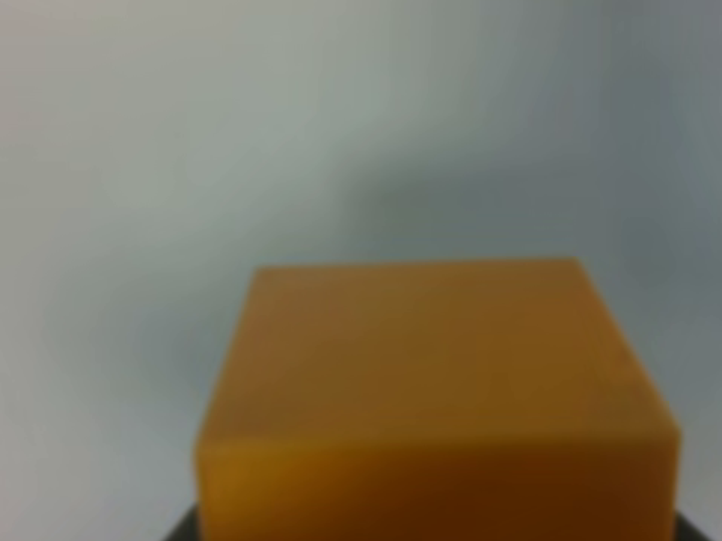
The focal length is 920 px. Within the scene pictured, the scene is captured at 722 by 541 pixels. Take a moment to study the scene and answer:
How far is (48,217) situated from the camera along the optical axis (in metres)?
0.136

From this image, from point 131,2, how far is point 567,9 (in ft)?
0.190

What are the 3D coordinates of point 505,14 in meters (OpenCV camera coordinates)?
(0.019, -0.035, 0.124)

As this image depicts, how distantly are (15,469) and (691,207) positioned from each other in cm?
11.9

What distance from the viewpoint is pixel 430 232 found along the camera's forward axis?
0.456 feet

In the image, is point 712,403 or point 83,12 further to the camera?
point 712,403

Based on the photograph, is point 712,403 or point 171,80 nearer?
point 171,80

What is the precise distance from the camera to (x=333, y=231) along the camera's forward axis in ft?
0.456

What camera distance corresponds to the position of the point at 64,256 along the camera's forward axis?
140 millimetres

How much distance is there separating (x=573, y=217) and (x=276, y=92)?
0.158 ft

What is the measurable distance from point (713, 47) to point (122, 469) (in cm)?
11.6

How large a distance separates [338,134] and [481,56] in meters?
0.023

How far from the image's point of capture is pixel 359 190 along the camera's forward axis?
5.35 inches

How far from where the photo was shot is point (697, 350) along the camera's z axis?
0.502ft

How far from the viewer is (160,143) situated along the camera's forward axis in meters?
0.132

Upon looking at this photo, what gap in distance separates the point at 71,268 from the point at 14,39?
0.113ft

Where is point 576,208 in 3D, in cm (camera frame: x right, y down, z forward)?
(3.3, -0.9, 13.8)

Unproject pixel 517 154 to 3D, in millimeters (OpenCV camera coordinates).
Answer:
(23, -17, 134)

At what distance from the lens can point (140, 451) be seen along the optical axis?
15.9 centimetres

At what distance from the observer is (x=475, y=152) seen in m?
0.133
